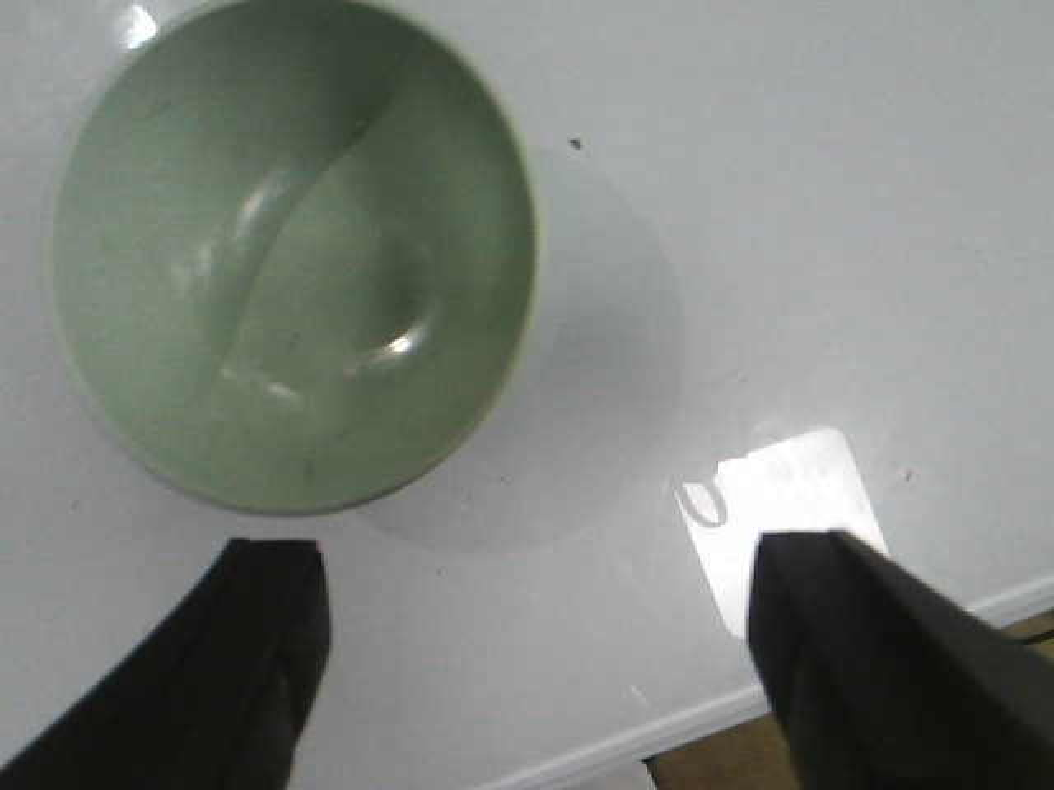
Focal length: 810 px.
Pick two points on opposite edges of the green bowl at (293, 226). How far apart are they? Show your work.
Real size: about 13.4 cm
Edge pixels: (51, 256), (534, 256)
Apparent size = 534 - 51 = 483 px
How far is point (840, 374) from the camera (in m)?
0.262
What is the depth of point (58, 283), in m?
0.226
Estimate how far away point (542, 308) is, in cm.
27.0
